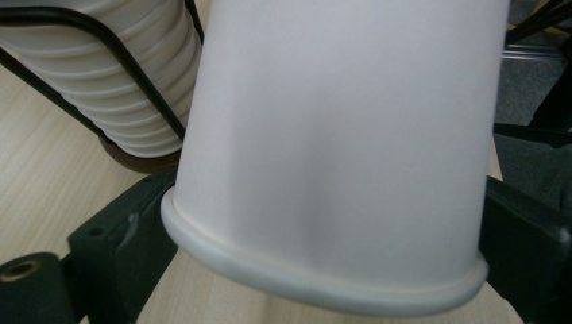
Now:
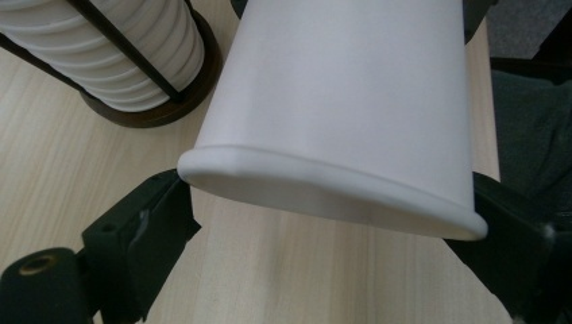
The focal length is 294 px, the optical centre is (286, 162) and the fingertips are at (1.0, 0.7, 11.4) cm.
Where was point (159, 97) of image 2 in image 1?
[174, 145]
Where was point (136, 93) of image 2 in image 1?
[153, 139]
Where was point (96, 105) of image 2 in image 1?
[112, 150]
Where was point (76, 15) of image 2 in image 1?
[113, 64]
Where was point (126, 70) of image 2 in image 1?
[148, 117]
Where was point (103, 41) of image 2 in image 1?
[133, 88]
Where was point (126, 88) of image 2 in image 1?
[144, 134]
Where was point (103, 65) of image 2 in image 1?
[127, 110]
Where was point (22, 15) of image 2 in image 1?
[67, 62]
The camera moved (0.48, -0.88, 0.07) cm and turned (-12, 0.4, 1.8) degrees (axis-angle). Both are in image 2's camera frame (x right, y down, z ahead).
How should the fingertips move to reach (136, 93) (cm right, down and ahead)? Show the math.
Match in image 1: (153, 139)
Lens distortion: small
Without the rotation = (153, 139) rotated by (12, -0.4, -1.8) degrees = (144, 79)
Parallax in y = 79 - 93 = -14 px
Pixels from centre = 79 - 162 = -83 px
Depth = (focal length × move down - pixels from centre × move ahead) / parallax = (294 × (-0.88) - (-83) × 0.07) / (-14) = (-258.72 - (-5.81)) / (-14) = -252.91 / (-14) = 18.1 cm
Right of the camera = (x - centre x) × depth / focal length = (136 - 286) × 18.1 / 294 = -9.2 cm
Down from the camera = (y - centre y) × depth / focal length = (93 - 162) × 18.1 / 294 = -4.2 cm
From the fingertips = (right, down, depth) - fingertips = (-9.2, -4.2, 18.1) - (1.0, 0.7, 11.4) = (-10.2, -4.9, 6.7) cm
Would the fingertips close on that exact spot? no
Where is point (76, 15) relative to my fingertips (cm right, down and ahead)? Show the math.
Match in image 1: (113, 64)
Lens distortion: small
Without the rotation = (113, 64) rotated by (12, -0.4, -1.8) degrees = (89, -5)
Parallax in y = -5 - 15 = -20 px
Pixels from centre = -5 - 162 = -167 px
Depth = (focal length × move down - pixels from centre × move ahead) / parallax = (294 × (-0.88) - (-167) × 0.07) / (-20) = (-258.72 - (-11.69)) / (-20) = -247.03 / (-20) = 12.4 cm
Right of the camera = (x - centre x) × depth / focal length = (76 - 286) × 12.4 / 294 = -8.9 cm
Down from the camera = (y - centre y) × depth / focal length = (15 - 162) × 12.4 / 294 = -6.2 cm
From the fingertips = (right, down, depth) - fingertips = (-8.9, -6.2, 12.4) - (1.0, 0.7, 11.4) = (-9.9, -6.9, 1.0) cm
Would the fingertips close on that exact spot? no
